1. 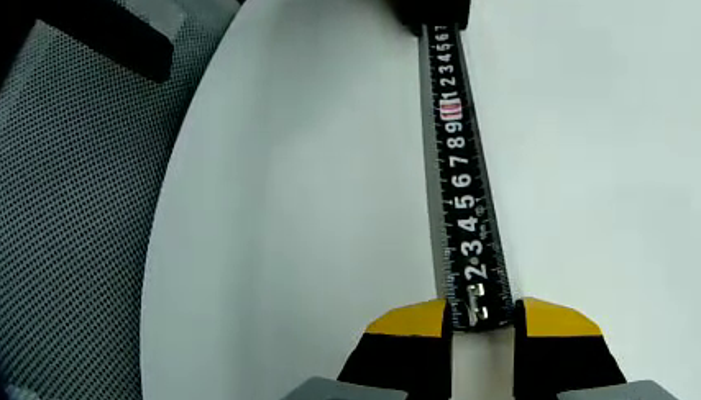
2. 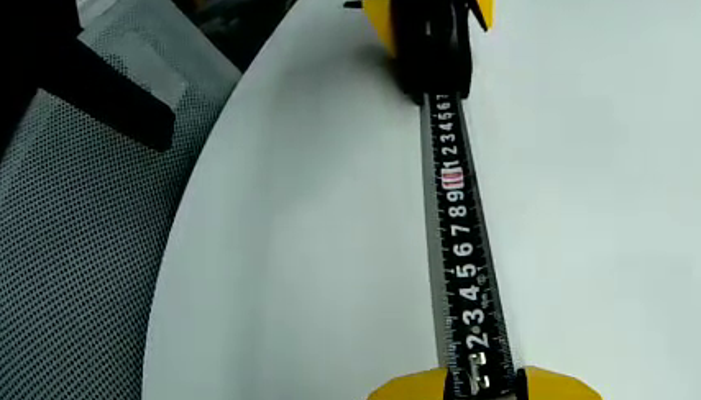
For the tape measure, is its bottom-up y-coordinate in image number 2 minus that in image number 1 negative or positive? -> Negative.
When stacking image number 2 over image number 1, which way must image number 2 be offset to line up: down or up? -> Up.
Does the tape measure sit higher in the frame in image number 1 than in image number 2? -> Yes.
